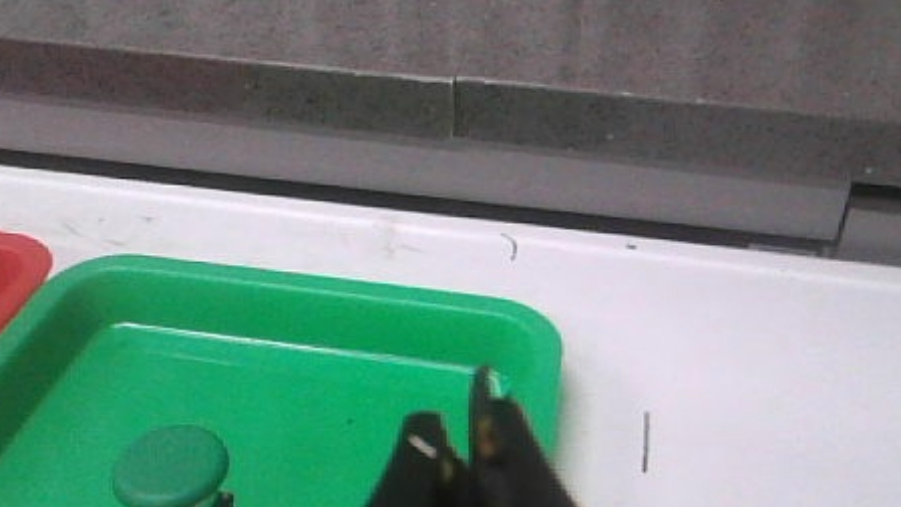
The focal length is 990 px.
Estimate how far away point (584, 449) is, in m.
0.447
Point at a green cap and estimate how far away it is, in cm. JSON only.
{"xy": [173, 467], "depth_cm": 33.3}
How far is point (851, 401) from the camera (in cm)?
47.9
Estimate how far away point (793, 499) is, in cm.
42.6
